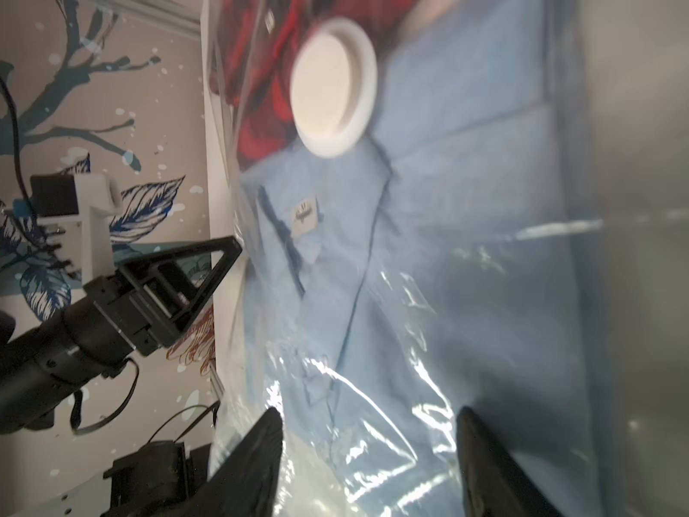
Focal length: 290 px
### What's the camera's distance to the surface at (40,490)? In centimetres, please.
59.5 cm.

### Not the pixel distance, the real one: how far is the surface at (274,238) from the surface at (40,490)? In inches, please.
30.6 in.

